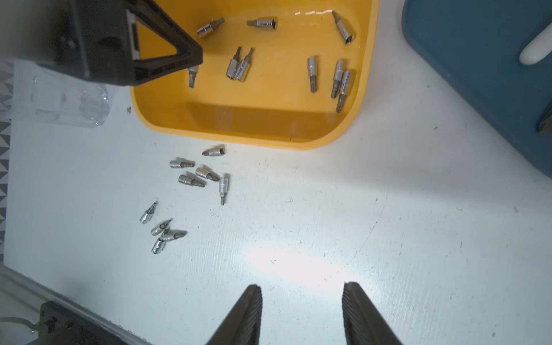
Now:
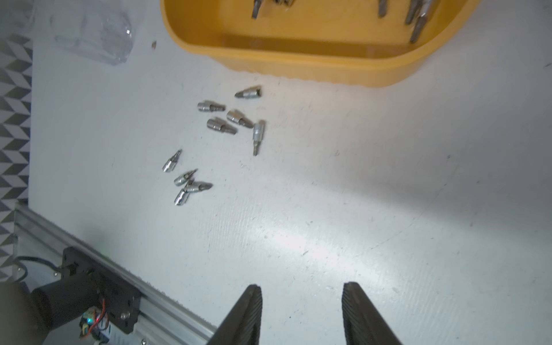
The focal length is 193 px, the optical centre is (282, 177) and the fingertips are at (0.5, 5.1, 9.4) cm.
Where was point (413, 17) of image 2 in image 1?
[336, 93]
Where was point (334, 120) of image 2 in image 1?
[286, 172]
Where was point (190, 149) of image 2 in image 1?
[165, 201]
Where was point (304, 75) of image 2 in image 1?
[258, 144]
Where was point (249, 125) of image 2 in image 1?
[216, 178]
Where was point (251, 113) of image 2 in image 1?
[217, 168]
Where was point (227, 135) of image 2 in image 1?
[197, 188]
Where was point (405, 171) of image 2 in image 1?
[346, 212]
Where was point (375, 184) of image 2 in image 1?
[324, 224]
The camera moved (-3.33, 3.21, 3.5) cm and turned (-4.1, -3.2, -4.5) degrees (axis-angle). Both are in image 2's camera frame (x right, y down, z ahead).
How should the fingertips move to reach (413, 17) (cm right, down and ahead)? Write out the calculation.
Same point in image 1: (336, 93)
Lens distortion: small
Corrected for the turn = (336, 93) rotated by (4.1, 3.2, 4.5) degrees = (357, 79)
Parallax in y = 79 - 17 = 62 px
Pixels from centre = 79 - 177 = -98 px
Depth = (focal length * move down - pixels from centre * move ahead) / parallax = (193 * 3.21 - (-98) * 3.5) / 62 = (619.53 - (-343)) / 62 = 962.53 / 62 = 15.5 cm
Right of the camera ≈ 10.5 cm
Down from the camera ≈ -12.0 cm
From the fingertips = (right, down, depth) - fingertips = (10.5, -12.0, 15.5) - (0.5, 5.1, 9.4) = (10.0, -17.1, 6.1) cm
If I closed now, would that point be between the fingertips? no
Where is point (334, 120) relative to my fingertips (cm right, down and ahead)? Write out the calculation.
Same point in image 1: (286, 172)
Lens distortion: small, but non-square pixels can throw off triangulation
Depth by eye ≈ 19.2 cm
Right of the camera ≈ 5.2 cm
Down from the camera ≈ -5.4 cm
From the fingertips = (right, down, depth) - fingertips = (5.2, -5.4, 19.2) - (0.5, 5.1, 9.4) = (4.7, -10.5, 9.8) cm
If I closed now, would that point be between the fingertips? no
